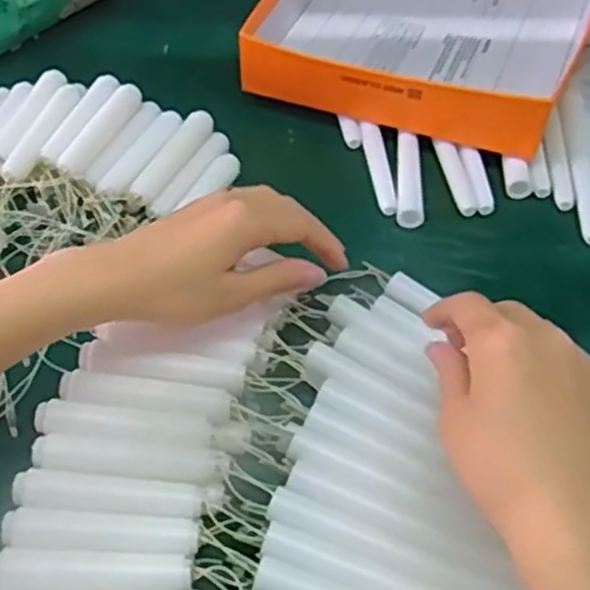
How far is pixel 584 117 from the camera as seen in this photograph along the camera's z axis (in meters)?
0.574

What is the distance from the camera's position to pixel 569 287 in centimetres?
49.1

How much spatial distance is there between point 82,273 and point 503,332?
0.193 m

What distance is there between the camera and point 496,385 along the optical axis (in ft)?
0.993

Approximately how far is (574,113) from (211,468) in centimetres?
38.8

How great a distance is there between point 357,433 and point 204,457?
7.8 centimetres

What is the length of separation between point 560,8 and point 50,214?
45.7 centimetres

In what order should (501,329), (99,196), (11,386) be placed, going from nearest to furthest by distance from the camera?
(501,329) → (11,386) → (99,196)

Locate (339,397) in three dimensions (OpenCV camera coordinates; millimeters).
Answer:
(23, 53, 397)

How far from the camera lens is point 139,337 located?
41.0cm

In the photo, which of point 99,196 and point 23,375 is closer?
point 23,375

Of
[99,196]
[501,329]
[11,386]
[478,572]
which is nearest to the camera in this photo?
[501,329]

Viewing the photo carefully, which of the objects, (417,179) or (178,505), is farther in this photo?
(417,179)

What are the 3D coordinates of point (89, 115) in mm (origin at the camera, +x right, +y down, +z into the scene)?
(-146, -128, 532)

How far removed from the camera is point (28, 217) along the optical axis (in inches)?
19.75

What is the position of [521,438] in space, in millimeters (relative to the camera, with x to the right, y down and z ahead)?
(83, 53, 289)

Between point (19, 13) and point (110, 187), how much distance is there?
0.765 feet

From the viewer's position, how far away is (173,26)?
679 mm

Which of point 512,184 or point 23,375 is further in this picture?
point 512,184

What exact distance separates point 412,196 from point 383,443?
0.208m

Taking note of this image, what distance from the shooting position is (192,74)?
2.123 feet

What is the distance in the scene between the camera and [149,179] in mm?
521

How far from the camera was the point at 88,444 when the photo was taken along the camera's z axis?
0.373 meters
